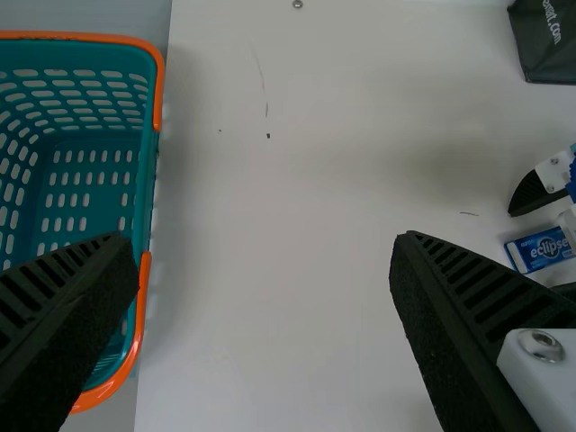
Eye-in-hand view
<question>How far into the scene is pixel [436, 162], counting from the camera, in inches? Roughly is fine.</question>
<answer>Roughly 17 inches</answer>
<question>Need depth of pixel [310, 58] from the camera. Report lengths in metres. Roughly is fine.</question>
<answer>Roughly 0.46 metres</answer>
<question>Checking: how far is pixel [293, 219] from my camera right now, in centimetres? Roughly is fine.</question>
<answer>Roughly 40 centimetres</answer>
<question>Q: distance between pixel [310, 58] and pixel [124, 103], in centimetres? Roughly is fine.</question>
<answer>Roughly 25 centimetres</answer>
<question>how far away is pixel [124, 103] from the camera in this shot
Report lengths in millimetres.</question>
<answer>Roughly 466 millimetres</answer>
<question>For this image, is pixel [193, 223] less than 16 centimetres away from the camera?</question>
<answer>No</answer>
